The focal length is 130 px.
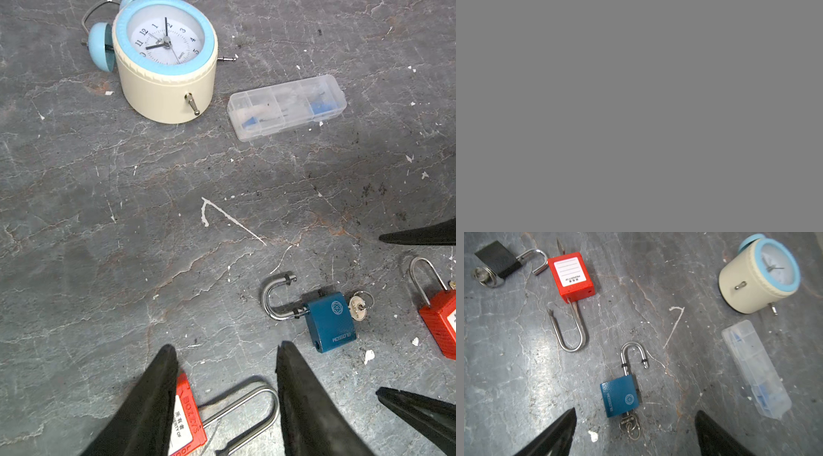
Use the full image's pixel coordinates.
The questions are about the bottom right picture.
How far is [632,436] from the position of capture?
146 mm

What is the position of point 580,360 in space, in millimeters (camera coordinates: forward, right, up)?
(151, -65, -20)

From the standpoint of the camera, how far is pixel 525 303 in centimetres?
15.2

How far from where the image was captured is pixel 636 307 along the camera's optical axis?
0.177 meters

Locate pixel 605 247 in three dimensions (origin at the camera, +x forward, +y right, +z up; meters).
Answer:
(0.186, -0.043, 0.133)

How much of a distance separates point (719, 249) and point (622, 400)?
0.287 m

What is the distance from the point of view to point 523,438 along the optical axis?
0.128m

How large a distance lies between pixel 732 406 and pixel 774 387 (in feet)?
0.199

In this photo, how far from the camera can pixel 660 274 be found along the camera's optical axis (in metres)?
0.195

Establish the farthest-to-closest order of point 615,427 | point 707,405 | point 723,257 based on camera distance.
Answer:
point 723,257
point 707,405
point 615,427

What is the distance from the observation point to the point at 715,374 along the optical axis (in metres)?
0.179

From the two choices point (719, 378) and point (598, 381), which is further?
point (719, 378)

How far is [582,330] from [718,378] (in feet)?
0.643

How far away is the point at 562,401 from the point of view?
140 mm

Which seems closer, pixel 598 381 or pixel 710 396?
pixel 598 381

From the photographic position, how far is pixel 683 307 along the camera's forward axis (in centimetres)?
19.0

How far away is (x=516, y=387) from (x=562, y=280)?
0.394 feet
